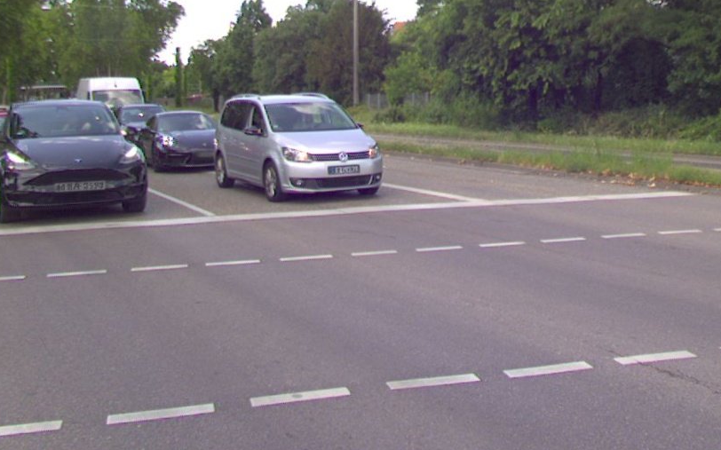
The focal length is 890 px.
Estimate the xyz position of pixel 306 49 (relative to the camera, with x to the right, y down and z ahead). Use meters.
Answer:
(-4.49, -14.22, 73.29)

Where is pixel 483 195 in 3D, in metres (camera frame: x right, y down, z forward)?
(1.94, -0.45, 13.87)

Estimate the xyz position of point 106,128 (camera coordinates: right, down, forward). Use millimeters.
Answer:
(-4054, -1533, 14453)

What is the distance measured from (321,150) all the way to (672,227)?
5284 mm

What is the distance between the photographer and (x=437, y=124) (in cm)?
4672

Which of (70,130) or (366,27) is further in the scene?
(366,27)

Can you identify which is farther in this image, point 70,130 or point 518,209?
point 70,130

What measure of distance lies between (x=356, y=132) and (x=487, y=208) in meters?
2.83

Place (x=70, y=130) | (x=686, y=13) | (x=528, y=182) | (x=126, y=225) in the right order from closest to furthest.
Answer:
(x=126, y=225), (x=70, y=130), (x=528, y=182), (x=686, y=13)

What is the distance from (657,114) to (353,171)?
70.2ft

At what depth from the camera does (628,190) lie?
45.7ft

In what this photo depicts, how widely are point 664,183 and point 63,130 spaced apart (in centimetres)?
953

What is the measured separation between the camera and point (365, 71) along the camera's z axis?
66.3 m

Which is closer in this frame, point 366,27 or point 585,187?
point 585,187

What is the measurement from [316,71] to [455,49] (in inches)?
1128

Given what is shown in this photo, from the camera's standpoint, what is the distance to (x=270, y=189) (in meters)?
13.6

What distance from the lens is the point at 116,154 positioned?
12.4 metres

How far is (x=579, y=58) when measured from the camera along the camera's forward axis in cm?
3437

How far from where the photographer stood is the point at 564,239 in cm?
942

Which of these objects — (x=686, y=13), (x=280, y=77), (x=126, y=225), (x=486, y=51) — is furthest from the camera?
(x=280, y=77)

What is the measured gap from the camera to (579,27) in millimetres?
33476

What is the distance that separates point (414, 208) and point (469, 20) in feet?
76.4

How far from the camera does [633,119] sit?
104 feet
